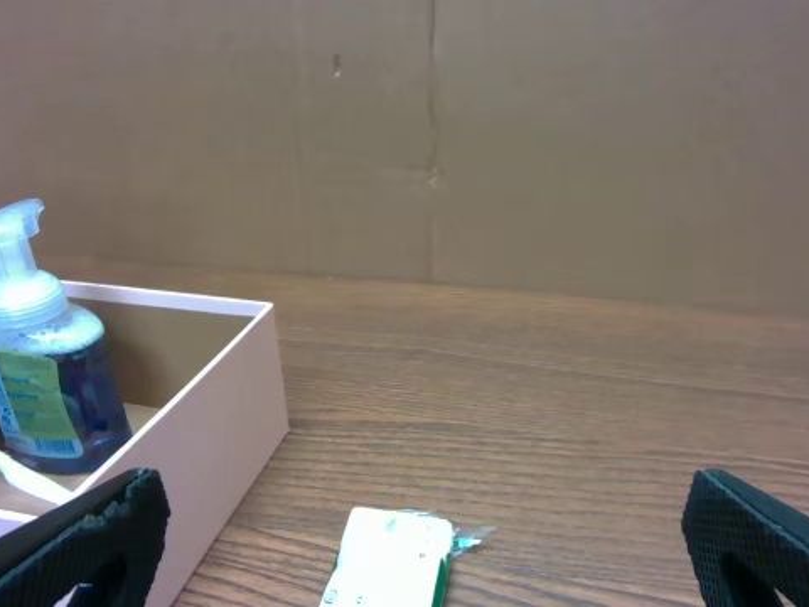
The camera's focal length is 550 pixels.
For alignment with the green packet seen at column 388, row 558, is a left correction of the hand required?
Yes.
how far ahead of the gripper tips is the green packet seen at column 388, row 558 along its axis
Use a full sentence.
The remaining forward travel before the fingers are even with the green packet seen at column 388, row 558 is 124 mm.
